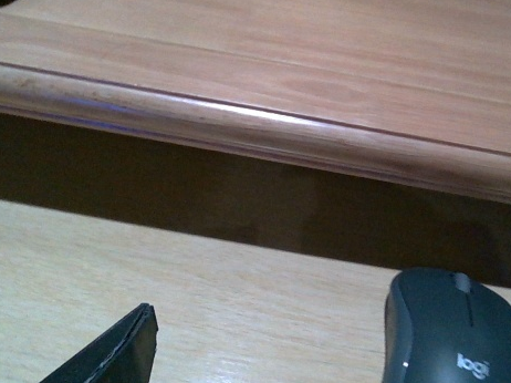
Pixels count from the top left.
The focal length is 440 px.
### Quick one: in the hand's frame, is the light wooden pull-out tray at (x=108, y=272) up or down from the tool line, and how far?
down: 5.9 centimeters

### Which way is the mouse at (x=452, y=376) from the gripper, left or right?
right

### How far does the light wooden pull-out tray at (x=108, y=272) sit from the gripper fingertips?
approximately 15.1 centimeters

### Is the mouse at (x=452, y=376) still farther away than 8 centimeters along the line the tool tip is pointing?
no

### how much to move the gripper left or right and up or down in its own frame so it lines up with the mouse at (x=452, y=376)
right: 4.9 centimeters, then down: 5.9 centimeters

